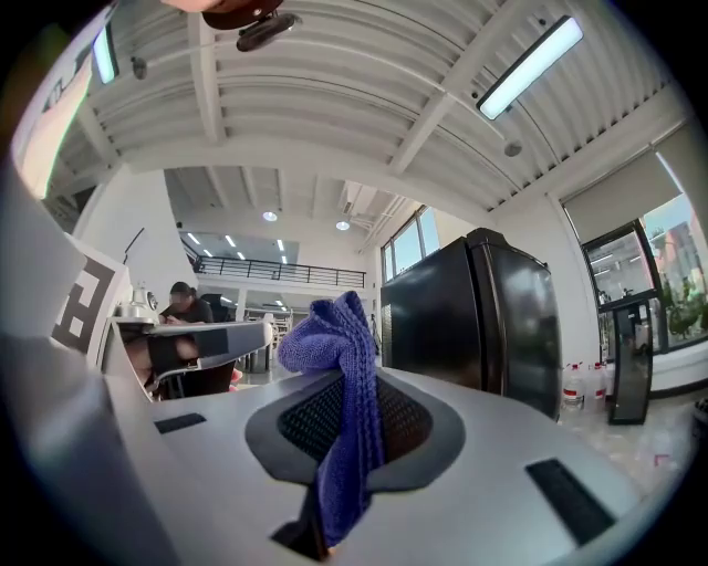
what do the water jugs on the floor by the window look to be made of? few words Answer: Clear plastic
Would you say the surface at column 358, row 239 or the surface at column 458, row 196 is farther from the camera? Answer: the surface at column 358, row 239
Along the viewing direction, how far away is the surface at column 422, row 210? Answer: about 475cm
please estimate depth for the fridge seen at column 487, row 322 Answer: about 20cm
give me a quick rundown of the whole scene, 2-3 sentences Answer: A fisheye view shows a bunched purple-blue cloth held up by a dark gripper over a light grey surface. Behind it is a bright, high-ceilinged room with a large black cabinet or fridge, windows on the right and a railed upper level at the back. A person in dark clothing sits at a desk on the left.
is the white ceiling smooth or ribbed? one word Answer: Ribbed
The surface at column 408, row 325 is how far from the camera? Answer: about 40cm
